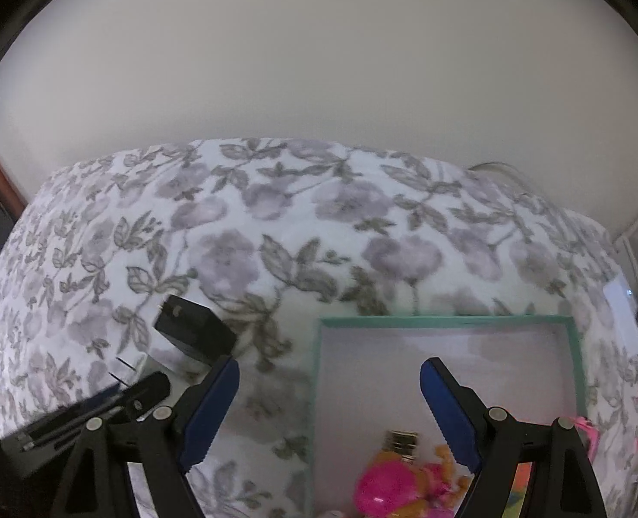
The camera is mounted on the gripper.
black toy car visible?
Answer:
No
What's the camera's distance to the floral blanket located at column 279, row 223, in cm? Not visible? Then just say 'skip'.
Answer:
From the lens, the floral blanket located at column 279, row 223 is about 24.7 centimeters away.
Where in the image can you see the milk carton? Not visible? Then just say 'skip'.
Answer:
skip
